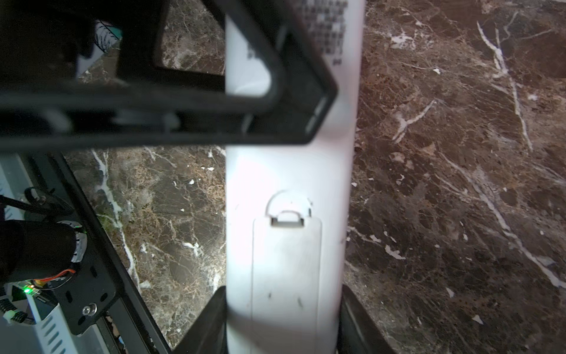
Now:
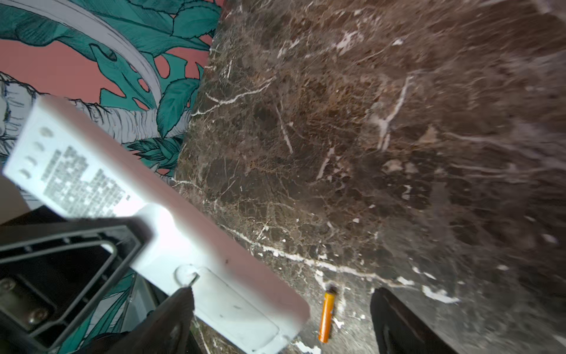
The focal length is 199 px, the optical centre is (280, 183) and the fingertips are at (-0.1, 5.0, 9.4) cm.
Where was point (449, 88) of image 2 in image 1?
[454, 125]
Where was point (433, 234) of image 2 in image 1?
[406, 214]
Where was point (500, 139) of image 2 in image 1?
[466, 172]
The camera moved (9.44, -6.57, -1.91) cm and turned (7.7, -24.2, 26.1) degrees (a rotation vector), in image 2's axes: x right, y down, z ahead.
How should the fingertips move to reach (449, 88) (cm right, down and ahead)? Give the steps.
Match in image 1: (454, 125)
Lens distortion: small
Corrected for the turn = (454, 125) rotated by (-7.7, 24.2, -26.1) degrees = (592, -8)
Shift in x = 592 - 449 = 143 px
Pixels from centre = 592 - 280 = 312 px
Depth = (focal length * move right - pixels from centre * move ahead) / shift = (199 * 9.44 - 312 * (-1.91)) / 143 = (1878.56 - (-595.92)) / 143 = 2474.48 / 143 = 17.3 cm
Right of the camera ~ 14.8 cm
Down from the camera ~ -7.8 cm
From the fingertips = (right, down, depth) - fingertips = (14.8, -7.8, 17.3) - (-0.1, 5.0, 9.4) = (14.9, -12.8, 7.9) cm
Is that point where the fingertips would close? no
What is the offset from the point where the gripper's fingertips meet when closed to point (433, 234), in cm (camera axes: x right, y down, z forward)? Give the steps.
Match in image 1: (406, 214)
Lens distortion: small
Corrected for the turn = (406, 214) rotated by (-7.7, 24.2, -26.1) degrees = (591, 147)
Shift in x = 591 - 433 = 158 px
Pixels from centre = 591 - 280 = 311 px
Depth = (focal length * move right - pixels from centre * move ahead) / shift = (199 * 9.44 - 311 * (-1.91)) / 158 = (1878.56 - (-594.01)) / 158 = 2472.57 / 158 = 15.6 cm
Right of the camera ~ 12.1 cm
Down from the camera ~ 3.8 cm
From the fingertips = (right, down, depth) - fingertips = (12.1, 3.8, 15.6) - (-0.1, 5.0, 9.4) = (12.2, -1.2, 6.2) cm
Is that point where the fingertips would close? no
